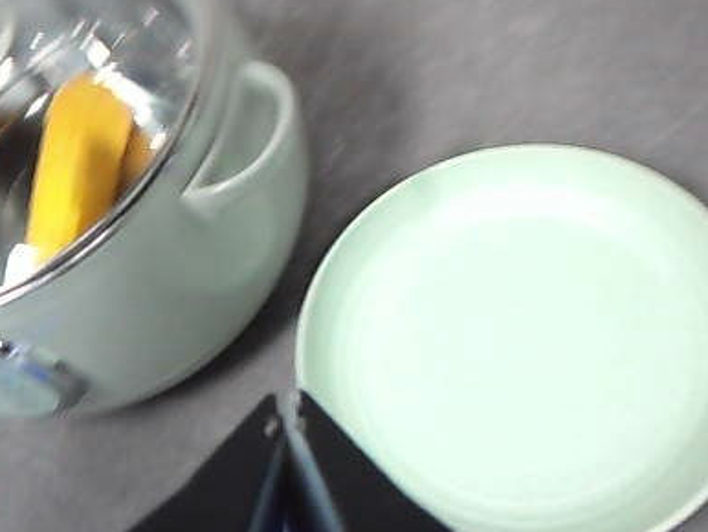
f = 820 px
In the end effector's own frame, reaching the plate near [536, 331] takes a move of 11.7 cm to the right, 10.2 cm down and 23.3 cm forward.
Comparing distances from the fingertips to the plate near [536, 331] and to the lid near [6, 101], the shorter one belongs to the plate.
